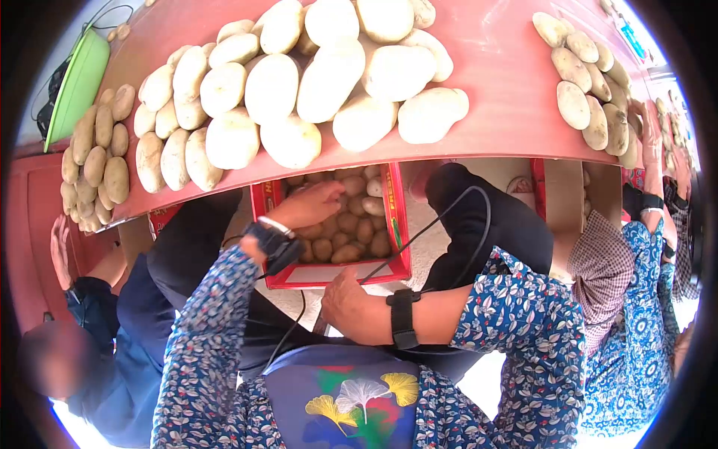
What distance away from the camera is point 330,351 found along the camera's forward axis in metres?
0.311

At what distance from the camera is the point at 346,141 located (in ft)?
0.685

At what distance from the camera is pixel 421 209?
62.5 cm

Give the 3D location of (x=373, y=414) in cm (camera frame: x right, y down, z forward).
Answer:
(1.8, 18.5, 17.5)

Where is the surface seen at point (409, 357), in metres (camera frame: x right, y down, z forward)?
(0.077, 0.183, 0.285)

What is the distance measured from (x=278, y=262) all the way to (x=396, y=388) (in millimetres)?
237

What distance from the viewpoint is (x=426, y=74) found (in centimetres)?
17.0

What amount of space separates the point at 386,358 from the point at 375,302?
12.0 centimetres

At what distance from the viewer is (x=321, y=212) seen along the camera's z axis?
33.9 centimetres

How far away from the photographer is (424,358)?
28.0 cm

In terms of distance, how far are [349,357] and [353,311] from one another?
0.113m

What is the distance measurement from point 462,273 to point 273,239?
0.795ft

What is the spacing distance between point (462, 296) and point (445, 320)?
27 mm

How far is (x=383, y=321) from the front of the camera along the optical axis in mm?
210

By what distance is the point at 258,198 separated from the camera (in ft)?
1.333

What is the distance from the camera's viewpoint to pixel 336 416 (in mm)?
178

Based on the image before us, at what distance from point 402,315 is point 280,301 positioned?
66.5cm

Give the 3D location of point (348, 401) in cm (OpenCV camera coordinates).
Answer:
(-0.8, 18.6, 19.7)
